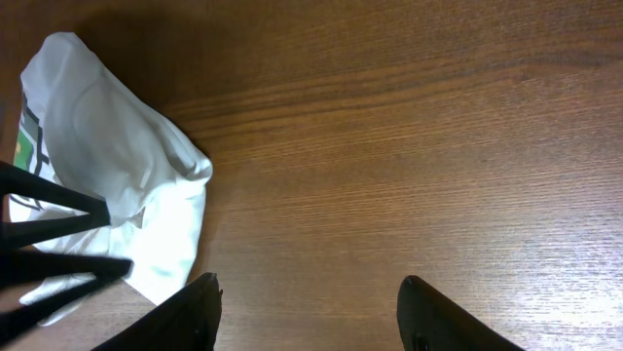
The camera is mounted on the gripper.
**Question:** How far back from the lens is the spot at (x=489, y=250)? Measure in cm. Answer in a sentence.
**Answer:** From where the picture was taken, the spot at (x=489, y=250) is about 24 cm away.

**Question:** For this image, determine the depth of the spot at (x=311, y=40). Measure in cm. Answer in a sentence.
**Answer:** The spot at (x=311, y=40) lies at roughly 25 cm from the camera.

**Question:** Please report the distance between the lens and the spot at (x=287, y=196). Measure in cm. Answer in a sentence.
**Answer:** Along the camera's viewing axis, the spot at (x=287, y=196) is 28 cm out.

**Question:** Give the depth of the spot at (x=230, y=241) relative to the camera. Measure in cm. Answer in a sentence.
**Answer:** The depth of the spot at (x=230, y=241) is 30 cm.

